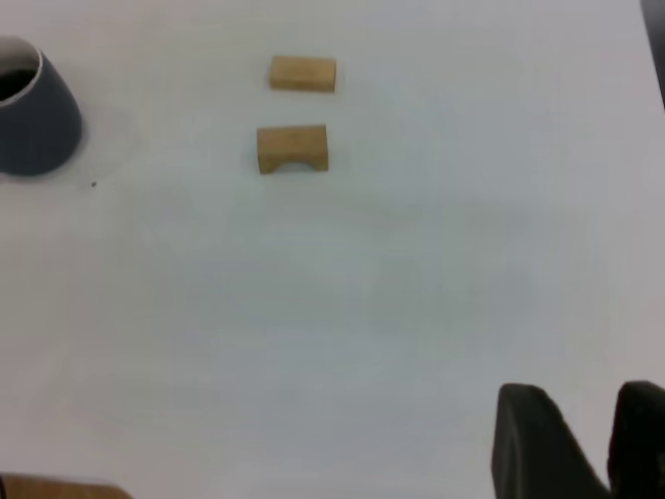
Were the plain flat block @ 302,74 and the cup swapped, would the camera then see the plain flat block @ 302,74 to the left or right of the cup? Left.
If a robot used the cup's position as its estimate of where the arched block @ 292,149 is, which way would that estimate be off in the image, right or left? Left.
